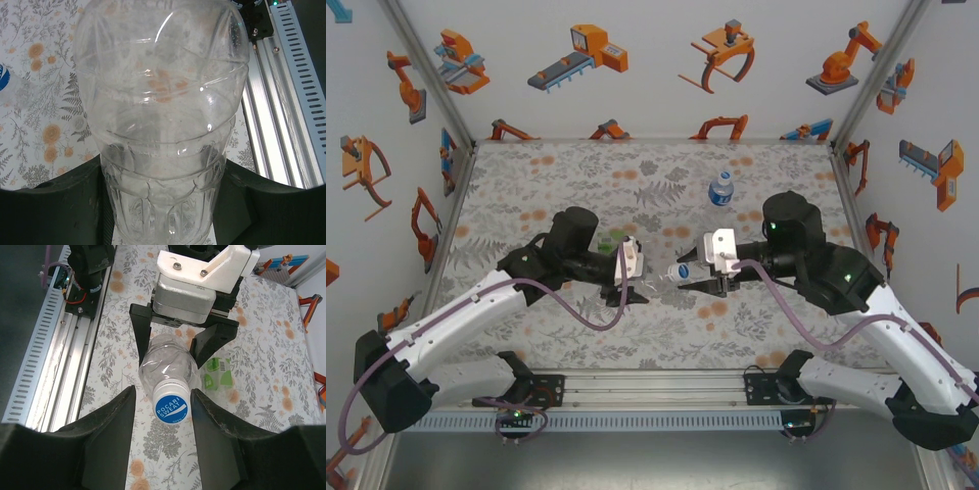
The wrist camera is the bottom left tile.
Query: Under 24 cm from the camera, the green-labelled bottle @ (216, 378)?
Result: No
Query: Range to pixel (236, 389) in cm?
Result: 57.5
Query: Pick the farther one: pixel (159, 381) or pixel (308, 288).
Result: pixel (308, 288)
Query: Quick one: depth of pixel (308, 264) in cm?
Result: 78.8
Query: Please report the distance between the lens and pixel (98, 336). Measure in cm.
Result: 50.3
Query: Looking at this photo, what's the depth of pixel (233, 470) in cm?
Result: 6.0
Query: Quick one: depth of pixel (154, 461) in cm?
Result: 44.7
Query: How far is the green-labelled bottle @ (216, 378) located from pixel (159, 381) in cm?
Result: 35.6
